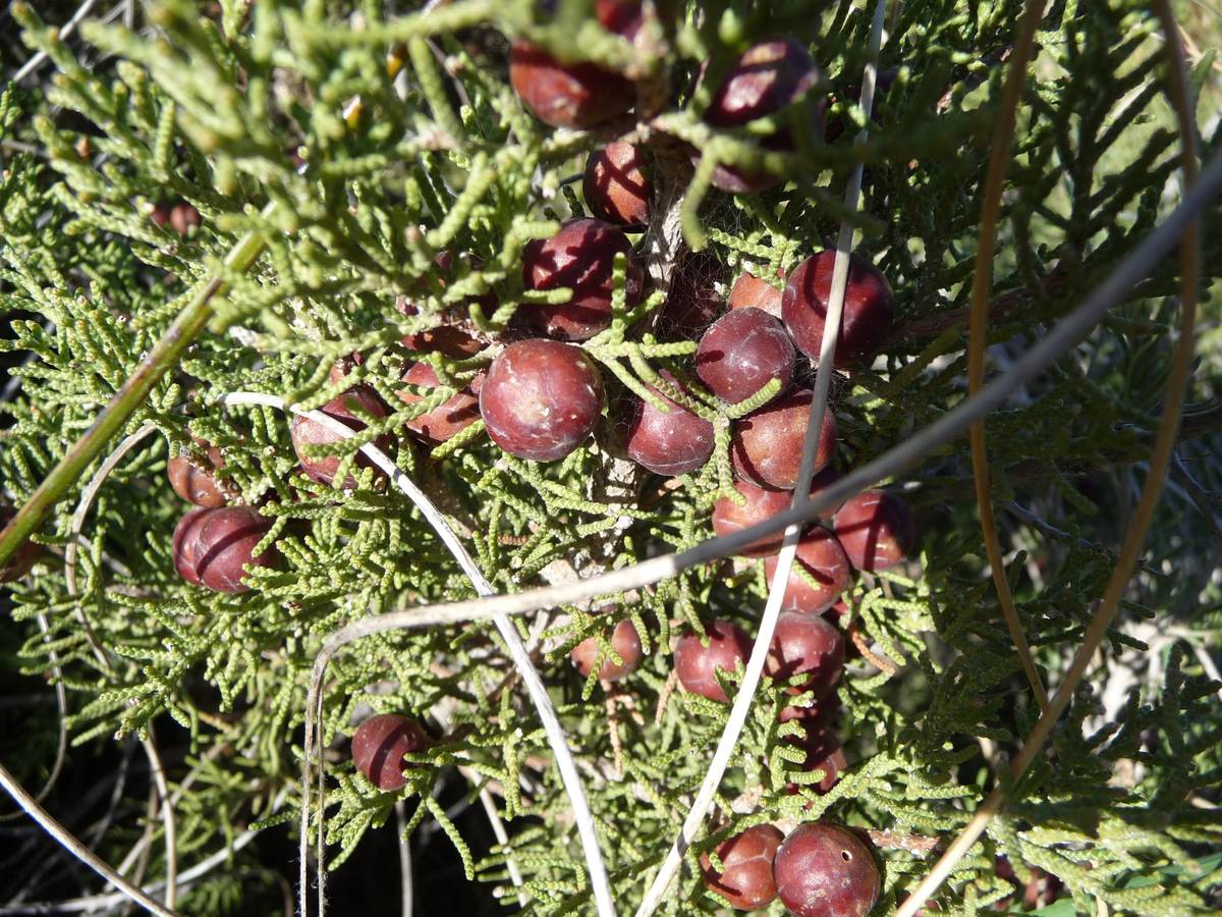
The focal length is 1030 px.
Prompt: How long do you think the ripe juniper cone seen at (762, 99) is? Measure in inches. Answer in a sentence.
Response: That's around 0.4 inches.

Prompt: Could you estimate how far the ripe juniper cone seen at (762, 99) is from the camera? Measure in inches. Answer in a sentence.
Response: It's roughly 2.7 inches from the lens.

